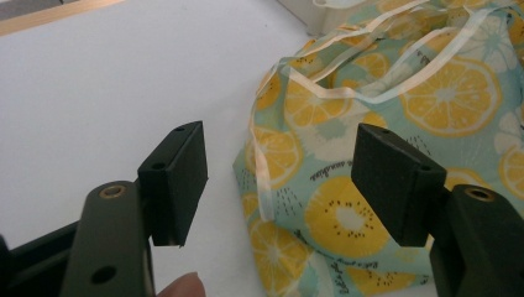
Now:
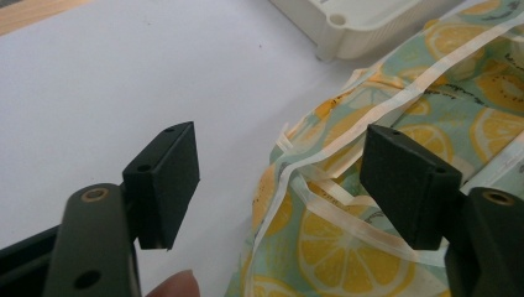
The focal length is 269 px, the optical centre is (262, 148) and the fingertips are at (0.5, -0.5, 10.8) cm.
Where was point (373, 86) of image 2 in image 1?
[339, 30]
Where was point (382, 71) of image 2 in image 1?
[347, 22]
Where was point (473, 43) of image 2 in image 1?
[407, 6]
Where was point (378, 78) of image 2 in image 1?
[343, 26]
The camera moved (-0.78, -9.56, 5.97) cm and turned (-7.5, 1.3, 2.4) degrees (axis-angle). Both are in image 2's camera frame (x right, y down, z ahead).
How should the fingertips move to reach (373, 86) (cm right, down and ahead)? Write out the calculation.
Same point in image 1: (339, 30)
Lens distortion: small
Corrected for the turn = (339, 30) rotated by (7.5, -1.3, -2.4) degrees = (332, -17)
Shift in y = -17 - 86 = -103 px
Pixels from centre = -17 - 148 = -165 px
Depth = (focal length * move down - pixels from centre * move ahead) / shift = (269 * (-9.56) - (-165) * 5.97) / (-103) = (-2571.64 - (-985.05)) / (-103) = -1586.59 / (-103) = 15.4 cm
Right of the camera = (x - centre x) * depth / focal length = (373 - 262) * 15.4 / 269 = 6.4 cm
Down from the camera = (y - centre y) * depth / focal length = (86 - 148) * 15.4 / 269 = -3.5 cm
From the fingertips = (right, down, depth) - fingertips = (6.4, -3.5, 15.4) - (0.5, -0.5, 10.8) = (5.9, -3.0, 4.6) cm
Is that point where the fingertips would close? no
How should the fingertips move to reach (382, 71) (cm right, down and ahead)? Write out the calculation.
Same point in image 1: (347, 22)
Lens distortion: small
Corrected for the turn = (347, 22) rotated by (7.5, -1.3, -2.4) degrees = (340, -27)
Shift in y = -27 - 71 = -98 px
Pixels from centre = -27 - 148 = -175 px
Depth = (focal length * move down - pixels from centre * move ahead) / shift = (269 * (-9.56) - (-175) * 5.97) / (-98) = (-2571.64 - (-1044.75)) / (-98) = -1526.89 / (-98) = 15.6 cm
Right of the camera = (x - centre x) * depth / focal length = (382 - 262) * 15.6 / 269 = 7.0 cm
Down from the camera = (y - centre y) * depth / focal length = (71 - 148) * 15.6 / 269 = -4.5 cm
From the fingertips = (right, down, depth) - fingertips = (7.0, -4.5, 15.6) - (0.5, -0.5, 10.8) = (6.5, -4.0, 4.8) cm
Is that point where the fingertips would close? no
